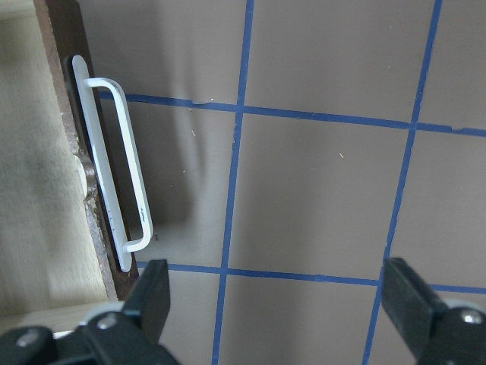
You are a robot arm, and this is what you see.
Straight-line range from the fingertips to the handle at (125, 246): 0.23 m.
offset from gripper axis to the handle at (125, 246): Left: 0.14 m, then down: 0.06 m.
